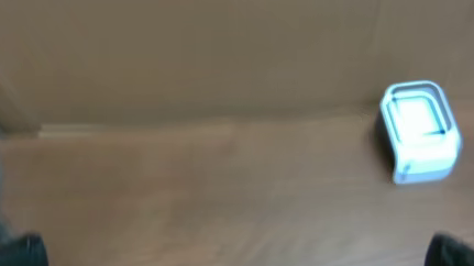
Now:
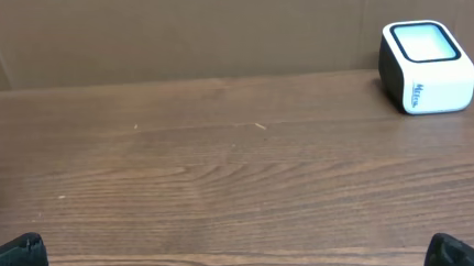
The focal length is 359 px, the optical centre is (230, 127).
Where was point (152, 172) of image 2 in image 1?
[192, 251]
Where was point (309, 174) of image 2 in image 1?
[319, 256]
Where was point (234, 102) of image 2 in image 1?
[250, 158]
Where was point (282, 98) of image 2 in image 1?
[291, 154]
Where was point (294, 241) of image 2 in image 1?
out of view
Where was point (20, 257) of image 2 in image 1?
on the gripper
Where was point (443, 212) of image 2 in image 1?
out of view
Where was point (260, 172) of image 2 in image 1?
[279, 252]
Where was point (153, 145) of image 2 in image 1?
[187, 217]
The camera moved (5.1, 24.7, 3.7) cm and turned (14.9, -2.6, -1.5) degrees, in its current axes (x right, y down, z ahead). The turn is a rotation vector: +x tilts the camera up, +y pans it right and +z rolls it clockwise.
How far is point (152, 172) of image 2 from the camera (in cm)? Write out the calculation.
Match in image 1: (192, 251)
Lens distortion: small
With the camera's turn undone = (192, 251) rotated by (-14.9, 2.6, 1.5) degrees = (199, 367)
Shift in y = 367 - 172 = 195 px
Pixels from centre = 367 - 127 = 240 px
Depth = (focal length * move down - pixels from centre * move ahead) / shift = (359 * 24.7 - 240 * 3.7) / 195 = (8867.3 - 888) / 195 = 7979.3 / 195 = 40.9 cm
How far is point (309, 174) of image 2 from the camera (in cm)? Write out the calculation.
Match in image 1: (319, 256)
Lens distortion: small
With the camera's turn undone = (319, 256) rotated by (-14.9, 2.6, 1.5) degrees = (346, 381)
Shift in y = 381 - 174 = 207 px
Pixels from centre = 381 - 127 = 254 px
Depth = (focal length * move down - pixels from centre * move ahead) / shift = (359 * 24.7 - 254 * 3.7) / 207 = (8867.3 - 939.8) / 207 = 7927.5 / 207 = 38.3 cm
